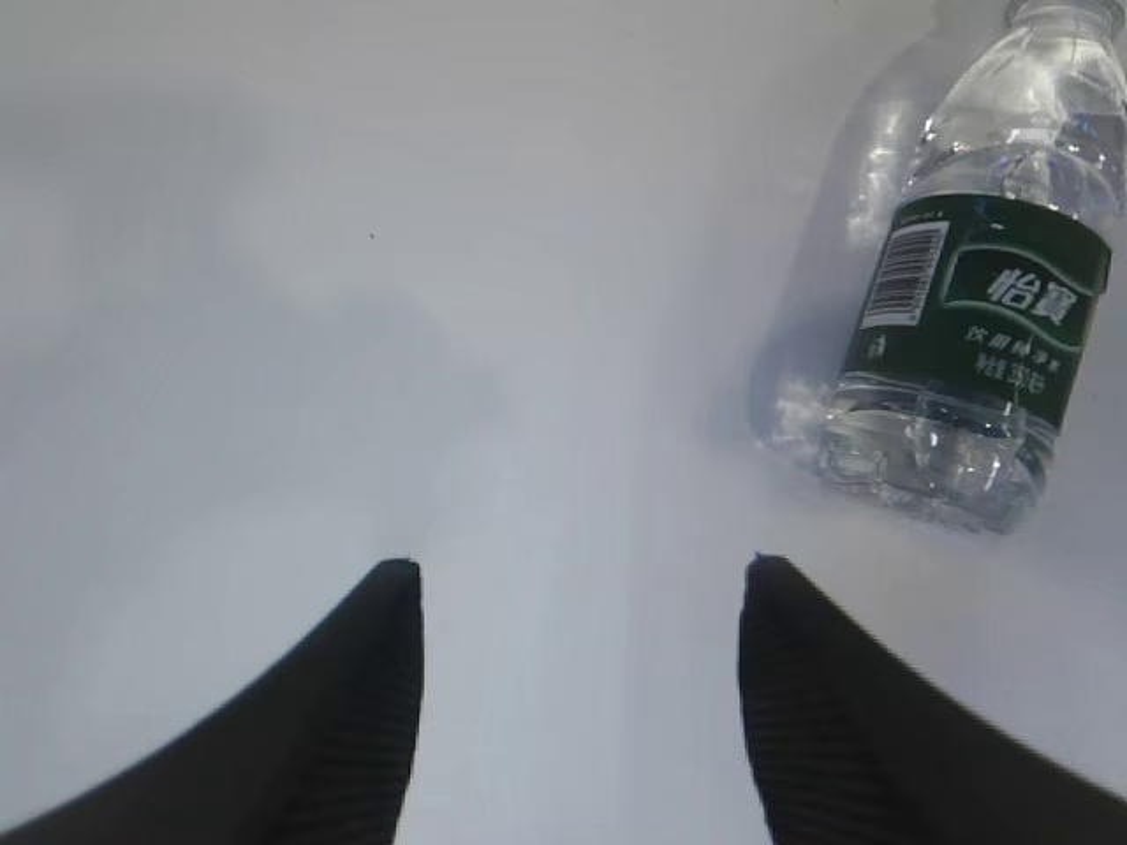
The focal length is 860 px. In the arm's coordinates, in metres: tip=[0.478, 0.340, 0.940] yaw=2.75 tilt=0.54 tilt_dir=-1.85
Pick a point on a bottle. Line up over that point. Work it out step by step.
Bottle: at (944, 414)
Going straight down, the gripper lands at: (607, 577)
Gap right in the image: about 0.090 m
Gap up in the image: about 0.045 m
Image right, in the arm's axes = (cos(yaw), sin(yaw)) = (cos(2.75), sin(2.75)) = (-0.924, 0.382)
Image up, in the arm's axes = (-sin(yaw), cos(yaw)) = (-0.382, -0.924)
Move = gap right * image right + gap up * image up = 0.090 * (-0.924, 0.382) + 0.045 * (-0.382, -0.924) = (-0.100, -0.007) m
New position = tip + move = (0.478, 0.340) + (-0.100, -0.007) = (0.378, 0.333) m
Length of the move = sqrt((-0.100)^2 + (-0.007)^2) = 0.100 m
Lined up before moving (within 0.02 m)? 0.100 >= 0.02, so no
